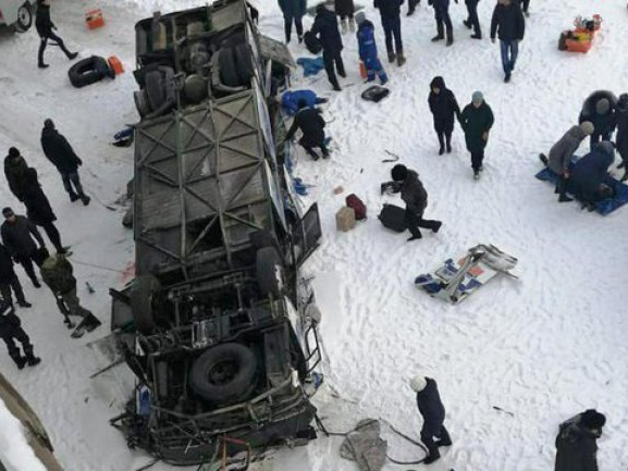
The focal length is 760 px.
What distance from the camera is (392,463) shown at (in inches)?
338

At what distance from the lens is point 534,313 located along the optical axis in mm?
9938

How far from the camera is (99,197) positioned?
1328 centimetres

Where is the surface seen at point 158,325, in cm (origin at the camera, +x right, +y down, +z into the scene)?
(-190, 110, 932)

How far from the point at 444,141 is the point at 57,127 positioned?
7518 millimetres

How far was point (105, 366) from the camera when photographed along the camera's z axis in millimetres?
10353

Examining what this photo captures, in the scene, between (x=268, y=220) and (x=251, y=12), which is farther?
(x=251, y=12)

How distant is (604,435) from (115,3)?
14.7 metres

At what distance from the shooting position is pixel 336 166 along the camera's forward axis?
43.3 feet

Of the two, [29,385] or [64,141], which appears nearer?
[29,385]

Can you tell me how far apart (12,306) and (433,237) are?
20.0ft

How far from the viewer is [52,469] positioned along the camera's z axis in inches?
187

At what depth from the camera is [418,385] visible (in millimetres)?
7871

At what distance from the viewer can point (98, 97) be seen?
15.6 metres

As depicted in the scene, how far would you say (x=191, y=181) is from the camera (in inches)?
402

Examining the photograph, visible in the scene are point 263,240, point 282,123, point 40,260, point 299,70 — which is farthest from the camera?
point 299,70

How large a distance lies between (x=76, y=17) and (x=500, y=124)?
1051 centimetres

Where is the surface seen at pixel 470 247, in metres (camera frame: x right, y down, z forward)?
(2.27, 0.17, 11.10)

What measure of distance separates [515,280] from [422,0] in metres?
8.42

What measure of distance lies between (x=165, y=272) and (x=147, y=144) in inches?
95.7

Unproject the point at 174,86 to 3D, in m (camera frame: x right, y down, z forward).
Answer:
(-2.16, -2.31, 11.81)

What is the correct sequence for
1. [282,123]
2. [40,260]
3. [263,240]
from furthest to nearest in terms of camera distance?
1. [282,123]
2. [40,260]
3. [263,240]

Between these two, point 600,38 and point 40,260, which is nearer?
point 40,260
